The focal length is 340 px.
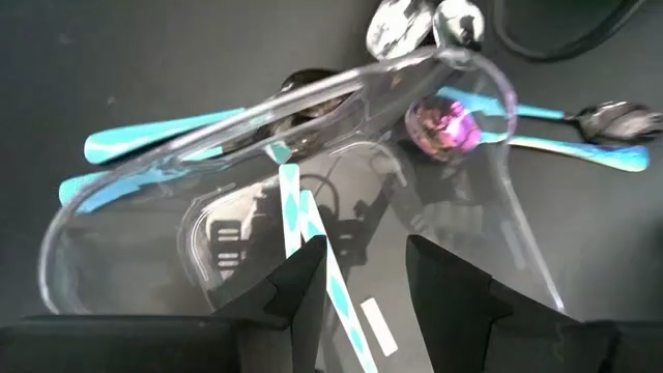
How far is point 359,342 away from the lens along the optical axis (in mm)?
207

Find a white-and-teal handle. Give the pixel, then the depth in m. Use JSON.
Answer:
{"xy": [306, 222], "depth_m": 0.205}

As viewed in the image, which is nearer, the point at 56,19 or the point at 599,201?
the point at 56,19

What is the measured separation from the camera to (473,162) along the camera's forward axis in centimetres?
23.6

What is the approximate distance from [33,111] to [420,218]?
0.243 meters

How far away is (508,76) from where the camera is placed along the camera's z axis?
0.244 meters

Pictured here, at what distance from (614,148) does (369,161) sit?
0.623 ft

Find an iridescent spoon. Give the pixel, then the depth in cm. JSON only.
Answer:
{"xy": [440, 123], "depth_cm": 21.2}

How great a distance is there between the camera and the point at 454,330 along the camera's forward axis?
7.2 cm

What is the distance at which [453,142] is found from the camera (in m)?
0.216

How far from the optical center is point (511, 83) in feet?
0.799

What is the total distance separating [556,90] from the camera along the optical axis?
0.251m

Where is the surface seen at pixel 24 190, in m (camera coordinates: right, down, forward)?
(-0.177, 0.000, 0.189)

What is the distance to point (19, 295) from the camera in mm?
187

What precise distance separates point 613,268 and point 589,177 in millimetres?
72

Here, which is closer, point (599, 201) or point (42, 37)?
point (42, 37)

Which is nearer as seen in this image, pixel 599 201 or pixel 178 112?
pixel 178 112

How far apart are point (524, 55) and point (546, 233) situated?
0.436 ft

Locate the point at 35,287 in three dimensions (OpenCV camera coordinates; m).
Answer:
(-0.170, 0.056, 0.189)
